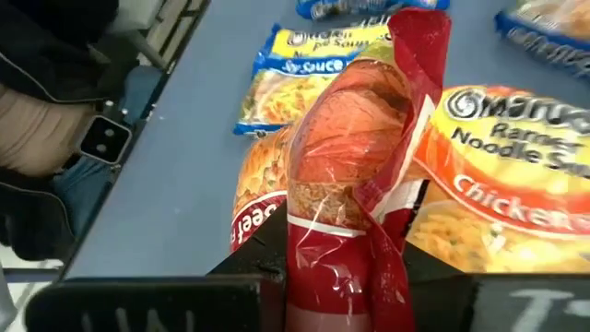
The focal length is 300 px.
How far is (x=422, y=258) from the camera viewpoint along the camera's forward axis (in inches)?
2.57

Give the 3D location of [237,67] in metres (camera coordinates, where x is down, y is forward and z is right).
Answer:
(-0.100, 0.311, -0.056)

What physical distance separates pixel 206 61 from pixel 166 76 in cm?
6.3

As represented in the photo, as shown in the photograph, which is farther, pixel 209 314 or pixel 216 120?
pixel 216 120

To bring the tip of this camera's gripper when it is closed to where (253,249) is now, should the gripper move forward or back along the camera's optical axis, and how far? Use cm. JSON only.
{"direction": "back", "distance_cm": 4.1}

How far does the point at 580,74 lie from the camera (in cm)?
16.9

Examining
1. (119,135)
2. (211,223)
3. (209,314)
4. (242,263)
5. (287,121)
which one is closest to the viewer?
(209,314)

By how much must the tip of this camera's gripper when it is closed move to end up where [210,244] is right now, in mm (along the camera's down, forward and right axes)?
(46, 134, -76)

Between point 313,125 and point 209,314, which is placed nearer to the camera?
point 209,314

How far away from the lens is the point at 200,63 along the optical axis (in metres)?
0.34

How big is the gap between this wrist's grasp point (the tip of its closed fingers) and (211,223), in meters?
0.16

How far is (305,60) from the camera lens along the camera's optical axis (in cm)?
23.2

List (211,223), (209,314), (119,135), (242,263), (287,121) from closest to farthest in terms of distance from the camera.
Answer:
1. (209,314)
2. (242,263)
3. (287,121)
4. (211,223)
5. (119,135)

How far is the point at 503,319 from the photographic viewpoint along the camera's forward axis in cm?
3.6

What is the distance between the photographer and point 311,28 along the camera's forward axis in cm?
28.0

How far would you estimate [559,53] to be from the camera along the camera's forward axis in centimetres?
17.0

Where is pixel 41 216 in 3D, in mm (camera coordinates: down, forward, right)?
(104, 597, -502)

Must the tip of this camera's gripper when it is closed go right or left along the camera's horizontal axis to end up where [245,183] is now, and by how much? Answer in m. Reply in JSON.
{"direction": "left", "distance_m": 0.029}

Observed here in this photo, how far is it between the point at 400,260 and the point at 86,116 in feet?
1.16

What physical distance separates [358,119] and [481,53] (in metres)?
0.18

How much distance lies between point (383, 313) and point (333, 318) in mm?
11

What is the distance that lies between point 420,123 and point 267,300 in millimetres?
54

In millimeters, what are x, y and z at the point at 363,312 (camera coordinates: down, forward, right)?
(32, 64, 16)

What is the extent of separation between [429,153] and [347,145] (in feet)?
0.31

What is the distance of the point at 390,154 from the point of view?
69 millimetres

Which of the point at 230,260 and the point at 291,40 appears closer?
the point at 230,260

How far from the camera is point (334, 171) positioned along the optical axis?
0.07 m
